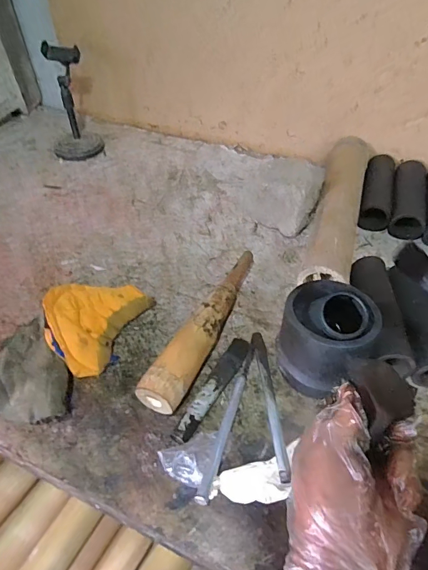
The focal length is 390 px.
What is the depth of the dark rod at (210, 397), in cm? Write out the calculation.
Endpoints: (246, 340), (175, 441)
True size ≈ 15.0 cm
Size in the image = √((246 − 175)² + (441 − 340)²) = 123 px
Distance from the camera = focal length × true size / size in the image = 390 × 15.0 / 123 = 47.6 cm
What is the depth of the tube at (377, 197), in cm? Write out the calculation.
Endpoints: (383, 154), (373, 231)
True size ≈ 14.4 cm
Size in the image = √((383 − 373)² + (231 − 154)²) = 78 px
Distance from the camera = focal length × true size / size in the image = 390 × 14.4 / 78 = 72.0 cm
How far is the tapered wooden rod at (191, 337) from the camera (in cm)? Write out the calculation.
Endpoints: (252, 254), (149, 408)
True size ≈ 24.9 cm
Size in the image = √((252 − 149)² + (408 − 254)²) = 185 px
Distance from the camera = focal length × true size / size in the image = 390 × 24.9 / 185 = 52.5 cm
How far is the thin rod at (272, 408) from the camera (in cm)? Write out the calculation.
Endpoints: (255, 332), (288, 483)
True size ≈ 18.4 cm
Size in the image = √((288 − 255)² + (483 − 332)²) = 155 px
Distance from the camera = focal length × true size / size in the image = 390 × 18.4 / 155 = 46.3 cm
